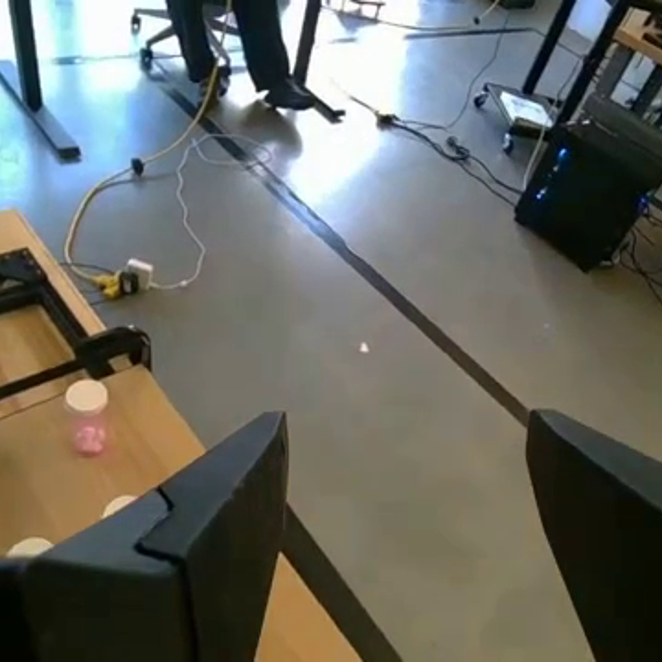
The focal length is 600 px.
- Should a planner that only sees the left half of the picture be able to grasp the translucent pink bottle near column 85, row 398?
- Yes.
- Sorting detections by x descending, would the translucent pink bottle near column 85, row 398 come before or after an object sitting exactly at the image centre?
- After.
